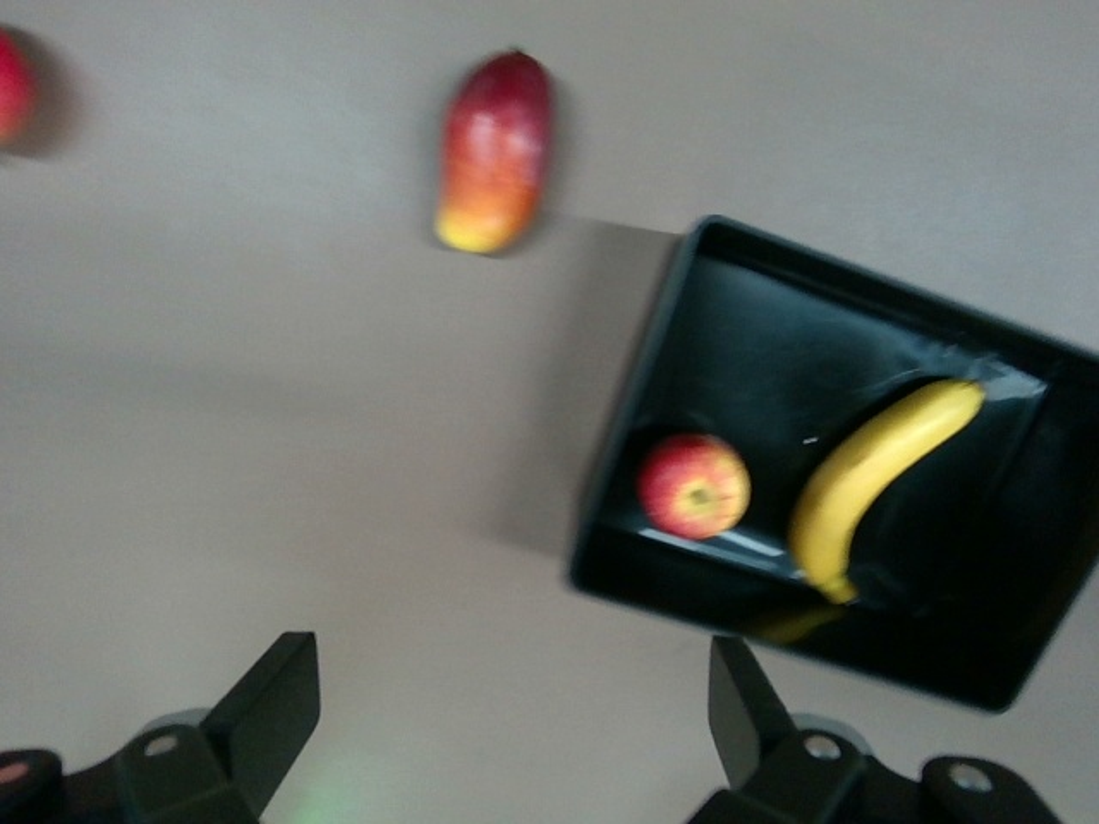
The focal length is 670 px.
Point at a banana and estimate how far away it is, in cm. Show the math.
Position in the image: (924, 419)
Endpoints: (806, 578), (935, 382)
Size in the image = sqrt((935 - 806)**2 + (578 - 382)**2) = 235 px
Real size ~ 17.0 cm
Distance from the camera = focal length * real size / size in the image = 670 * 17.0 / 235 = 48.5 cm
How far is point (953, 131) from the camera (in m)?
0.442
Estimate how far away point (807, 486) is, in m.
0.496
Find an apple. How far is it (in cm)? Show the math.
Position in the image: (692, 479)
Endpoints: (637, 486), (749, 486)
Size in the image = 749 - 637 = 112 px
Real size ~ 7.5 cm
Distance from the camera = focal length * real size / size in the image = 670 * 7.5 / 112 = 44.9 cm
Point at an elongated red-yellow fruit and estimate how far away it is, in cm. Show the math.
Position in the image: (498, 127)
Endpoints: (480, 253), (509, 52)
Size in the image = sqrt((509 - 480)**2 + (253 - 52)**2) = 203 px
Real size ~ 11.7 cm
Distance from the camera = focal length * real size / size in the image = 670 * 11.7 / 203 = 38.6 cm
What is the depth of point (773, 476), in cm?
50.9
